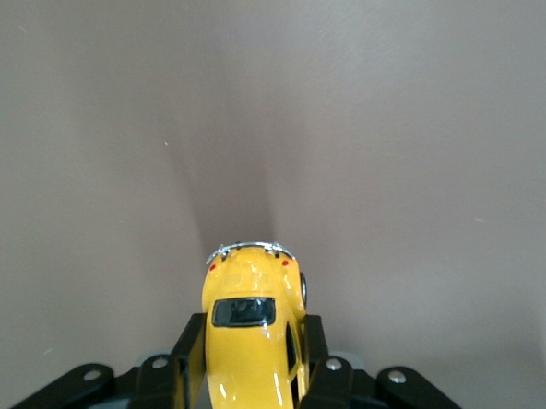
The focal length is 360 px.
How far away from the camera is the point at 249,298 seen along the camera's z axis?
0.486 ft

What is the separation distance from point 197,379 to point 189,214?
124mm

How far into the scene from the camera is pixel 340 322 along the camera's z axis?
0.798 ft

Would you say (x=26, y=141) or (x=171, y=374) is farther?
(x=26, y=141)

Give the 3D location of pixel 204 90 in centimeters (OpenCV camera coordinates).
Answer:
(-4.4, -7.3, 23.0)

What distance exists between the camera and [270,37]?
220mm

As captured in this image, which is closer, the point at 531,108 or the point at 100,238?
the point at 531,108

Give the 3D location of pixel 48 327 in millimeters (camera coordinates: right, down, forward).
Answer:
(-167, 92, 268)

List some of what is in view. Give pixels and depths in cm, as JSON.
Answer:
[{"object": "yellow beetle car", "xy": [254, 338], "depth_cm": 14.2}]

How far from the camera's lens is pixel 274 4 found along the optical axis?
8.55 inches

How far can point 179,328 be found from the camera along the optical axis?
0.256 m

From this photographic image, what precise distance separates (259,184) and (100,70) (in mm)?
128

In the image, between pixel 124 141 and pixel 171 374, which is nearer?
pixel 171 374

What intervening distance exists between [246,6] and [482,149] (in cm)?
17.1

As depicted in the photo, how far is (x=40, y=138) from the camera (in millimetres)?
246

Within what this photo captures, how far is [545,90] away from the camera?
20.8cm

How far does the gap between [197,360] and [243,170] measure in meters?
0.127

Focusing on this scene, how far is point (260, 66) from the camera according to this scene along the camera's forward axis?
224 mm
